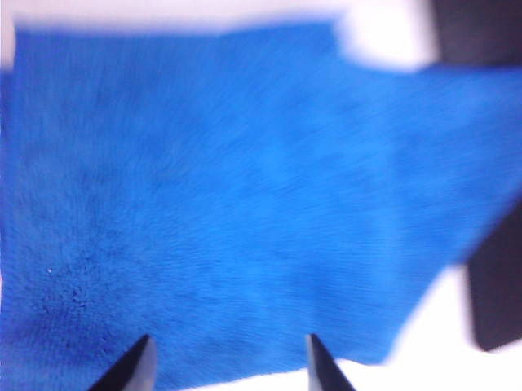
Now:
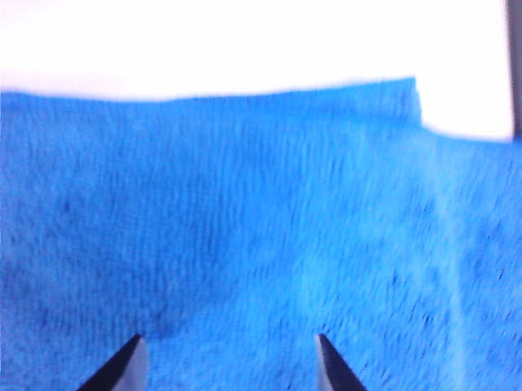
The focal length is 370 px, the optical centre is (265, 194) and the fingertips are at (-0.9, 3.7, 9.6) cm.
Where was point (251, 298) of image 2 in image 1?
[229, 164]
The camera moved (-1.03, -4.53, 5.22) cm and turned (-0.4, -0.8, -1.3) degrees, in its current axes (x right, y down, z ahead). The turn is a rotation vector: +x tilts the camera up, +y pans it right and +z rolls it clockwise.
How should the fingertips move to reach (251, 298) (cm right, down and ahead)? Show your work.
Same point in image 1: (229, 164)
Lens distortion: small
Corrected for the turn = (229, 164) rotated by (0.4, 0.8, 1.3) degrees = (235, 161)
Disparity in y = 161 - 298 = -137 px
Pixels from centre = 161 - 194 = -33 px
Depth = (focal length × move down - pixels from centre × move ahead) / disparity = (370 × (-4.53) - (-33) × 5.22) / (-137) = (-1676.1 - (-172.26)) / (-137) = -1503.84 / (-137) = 11.0 cm
Right of the camera = (x - centre x) × depth / focal length = (251 - 265) × 11.0 / 370 = -0.4 cm
Down from the camera = (y - centre y) × depth / focal length = (298 - 194) × 11.0 / 370 = 3.1 cm
From the fingertips = (right, down, depth) - fingertips = (-0.4, 3.1, 11.0) - (-0.9, 3.7, 9.6) = (0.5, -0.6, 1.4) cm
Between the fingers? no
